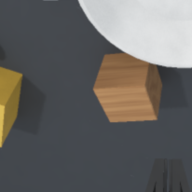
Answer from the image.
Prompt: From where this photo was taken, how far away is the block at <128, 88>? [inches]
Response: 10.6

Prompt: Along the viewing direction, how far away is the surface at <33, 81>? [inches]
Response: 14.2

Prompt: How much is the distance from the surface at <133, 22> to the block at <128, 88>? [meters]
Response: 0.051

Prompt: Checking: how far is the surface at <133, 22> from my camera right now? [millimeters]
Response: 260

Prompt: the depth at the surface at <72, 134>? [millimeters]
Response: 420

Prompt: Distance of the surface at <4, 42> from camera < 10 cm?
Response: nope

